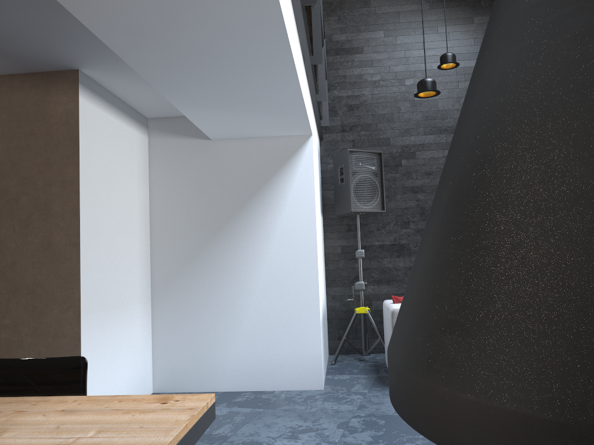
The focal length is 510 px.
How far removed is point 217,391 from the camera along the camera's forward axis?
4520 millimetres

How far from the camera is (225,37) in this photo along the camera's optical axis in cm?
256

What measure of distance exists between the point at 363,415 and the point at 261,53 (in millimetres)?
2550

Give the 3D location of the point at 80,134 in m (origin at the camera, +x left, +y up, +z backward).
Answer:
(1.47, 0.60, -3.50)

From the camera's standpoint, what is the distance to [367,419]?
11.7 feet

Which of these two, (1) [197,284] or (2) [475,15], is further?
(2) [475,15]

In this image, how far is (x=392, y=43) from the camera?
6240mm

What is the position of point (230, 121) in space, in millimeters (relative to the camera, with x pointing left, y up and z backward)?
(529, 792, -4094)

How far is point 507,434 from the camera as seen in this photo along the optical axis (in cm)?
62

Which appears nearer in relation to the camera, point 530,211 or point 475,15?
point 530,211

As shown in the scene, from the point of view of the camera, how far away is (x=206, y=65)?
291cm

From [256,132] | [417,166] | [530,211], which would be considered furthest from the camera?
[417,166]

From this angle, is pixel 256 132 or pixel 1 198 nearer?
pixel 1 198

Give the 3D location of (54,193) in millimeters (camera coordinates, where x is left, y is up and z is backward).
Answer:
(1633, 190, -3468)

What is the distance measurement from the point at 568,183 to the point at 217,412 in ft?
12.1

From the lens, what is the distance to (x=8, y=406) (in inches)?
60.7

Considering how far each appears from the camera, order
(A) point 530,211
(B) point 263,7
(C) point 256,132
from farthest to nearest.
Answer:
(C) point 256,132 → (B) point 263,7 → (A) point 530,211

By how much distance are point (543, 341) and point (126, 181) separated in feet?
13.1

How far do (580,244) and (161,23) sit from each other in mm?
2219

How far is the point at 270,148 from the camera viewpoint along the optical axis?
463 centimetres

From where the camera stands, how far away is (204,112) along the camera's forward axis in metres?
3.80

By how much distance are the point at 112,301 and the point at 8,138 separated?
1350 millimetres

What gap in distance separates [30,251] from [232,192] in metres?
1.76
